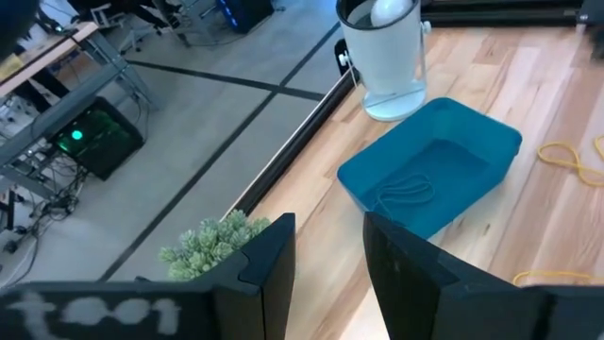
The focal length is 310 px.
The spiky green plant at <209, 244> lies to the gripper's left.
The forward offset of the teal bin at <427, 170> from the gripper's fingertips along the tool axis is thirty centimetres.
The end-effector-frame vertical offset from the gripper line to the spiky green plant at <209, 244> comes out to twelve centimetres down.
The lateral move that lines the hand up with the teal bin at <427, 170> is sixteen centimetres to the right.
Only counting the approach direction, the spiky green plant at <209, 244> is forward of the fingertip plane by seventeen centimetres.
